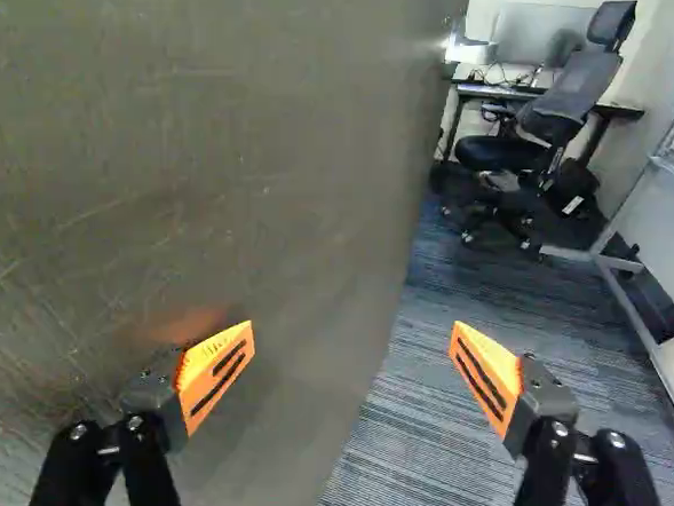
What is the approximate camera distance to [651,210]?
4.943ft

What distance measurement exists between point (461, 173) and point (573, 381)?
218.5 centimetres

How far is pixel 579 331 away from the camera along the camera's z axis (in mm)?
1208

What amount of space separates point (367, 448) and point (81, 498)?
0.937m

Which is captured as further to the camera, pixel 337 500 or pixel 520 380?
pixel 337 500

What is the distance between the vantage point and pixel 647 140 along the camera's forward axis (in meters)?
1.703

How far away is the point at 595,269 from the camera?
1.563m

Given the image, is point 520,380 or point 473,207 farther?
point 473,207

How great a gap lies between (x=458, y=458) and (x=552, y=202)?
2.333 metres

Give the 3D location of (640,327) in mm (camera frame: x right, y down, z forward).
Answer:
(1315, 324, 1112)

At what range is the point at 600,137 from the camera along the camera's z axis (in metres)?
2.177

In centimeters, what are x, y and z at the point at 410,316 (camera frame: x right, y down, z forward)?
(34.4, 29.8, 126.5)

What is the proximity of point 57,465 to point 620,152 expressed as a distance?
9.708ft

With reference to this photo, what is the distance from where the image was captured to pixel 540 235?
6.133 feet

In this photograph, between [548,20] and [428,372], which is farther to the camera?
[548,20]

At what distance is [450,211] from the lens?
6.850ft

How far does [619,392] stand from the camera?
0.976 meters

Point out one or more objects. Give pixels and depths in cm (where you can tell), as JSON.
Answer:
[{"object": "chair", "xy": [550, 108]}, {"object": "metal-framed stand", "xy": [616, 287], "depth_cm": 130.2}, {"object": "desk", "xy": [504, 94], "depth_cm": 195.7}]
